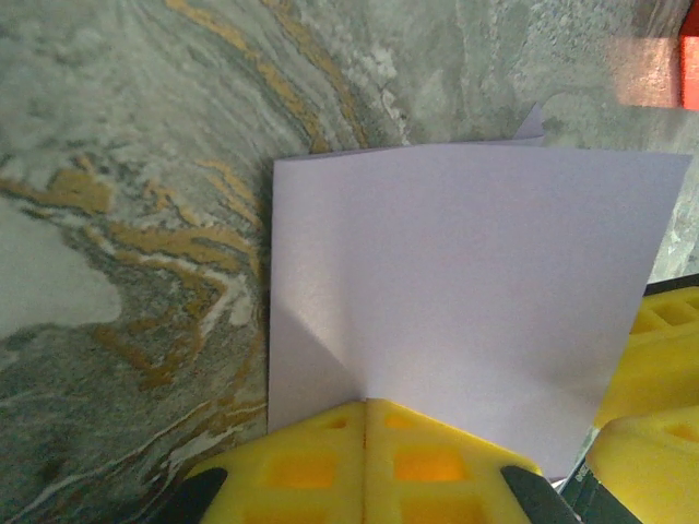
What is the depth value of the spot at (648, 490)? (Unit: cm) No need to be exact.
Roughly 9 centimetres
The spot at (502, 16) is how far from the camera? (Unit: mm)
Roughly 84 millimetres
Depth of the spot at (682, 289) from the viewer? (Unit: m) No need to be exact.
Roughly 0.13 metres
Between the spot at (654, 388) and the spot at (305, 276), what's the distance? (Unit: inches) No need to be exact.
Roughly 4 inches
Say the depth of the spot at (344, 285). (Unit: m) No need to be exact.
Roughly 0.07 metres
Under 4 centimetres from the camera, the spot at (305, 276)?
No
